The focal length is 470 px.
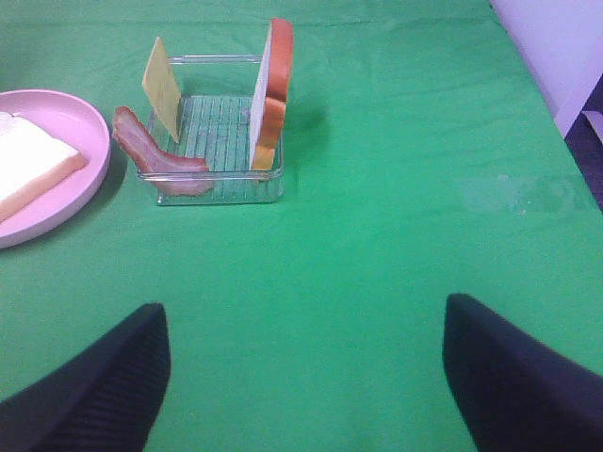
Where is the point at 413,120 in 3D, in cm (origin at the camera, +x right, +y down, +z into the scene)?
(13.0, -10.4, 54.9)

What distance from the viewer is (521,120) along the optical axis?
552 millimetres

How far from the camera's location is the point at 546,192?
0.480m

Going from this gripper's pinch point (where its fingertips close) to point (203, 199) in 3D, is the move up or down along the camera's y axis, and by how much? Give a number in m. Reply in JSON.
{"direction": "up", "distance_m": 0.041}

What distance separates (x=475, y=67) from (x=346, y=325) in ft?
1.351

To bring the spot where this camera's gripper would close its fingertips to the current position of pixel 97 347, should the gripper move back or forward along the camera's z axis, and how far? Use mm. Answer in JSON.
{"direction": "back", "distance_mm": 27}

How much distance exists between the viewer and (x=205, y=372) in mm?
358

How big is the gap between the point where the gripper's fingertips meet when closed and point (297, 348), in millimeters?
262

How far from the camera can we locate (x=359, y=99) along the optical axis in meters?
0.573

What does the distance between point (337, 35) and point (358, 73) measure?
9.3 cm

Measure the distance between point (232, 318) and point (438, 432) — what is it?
0.175 meters

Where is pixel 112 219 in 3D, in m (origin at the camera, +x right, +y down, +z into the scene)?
(-0.179, 0.010, 0.449)

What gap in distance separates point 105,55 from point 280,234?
371mm

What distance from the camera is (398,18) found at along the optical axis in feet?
2.278

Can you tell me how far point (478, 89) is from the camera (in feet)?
1.928

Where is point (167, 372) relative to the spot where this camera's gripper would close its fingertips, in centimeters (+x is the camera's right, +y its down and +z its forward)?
(-3.3, 0.9, -0.3)

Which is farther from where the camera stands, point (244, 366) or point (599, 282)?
point (599, 282)

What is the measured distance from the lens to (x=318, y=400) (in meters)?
0.345

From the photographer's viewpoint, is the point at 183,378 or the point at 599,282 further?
the point at 599,282

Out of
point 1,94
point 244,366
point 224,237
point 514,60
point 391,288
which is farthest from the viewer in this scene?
point 514,60

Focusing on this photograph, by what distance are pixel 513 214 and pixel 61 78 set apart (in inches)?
21.36

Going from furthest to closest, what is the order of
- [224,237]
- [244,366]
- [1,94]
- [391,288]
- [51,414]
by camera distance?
[1,94] → [224,237] → [391,288] → [244,366] → [51,414]

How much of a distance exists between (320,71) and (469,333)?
544mm

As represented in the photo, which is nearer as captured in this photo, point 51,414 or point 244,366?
point 51,414

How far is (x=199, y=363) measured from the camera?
362 millimetres

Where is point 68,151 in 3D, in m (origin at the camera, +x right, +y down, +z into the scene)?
(-0.234, -0.058, 0.476)

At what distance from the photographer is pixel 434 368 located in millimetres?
362
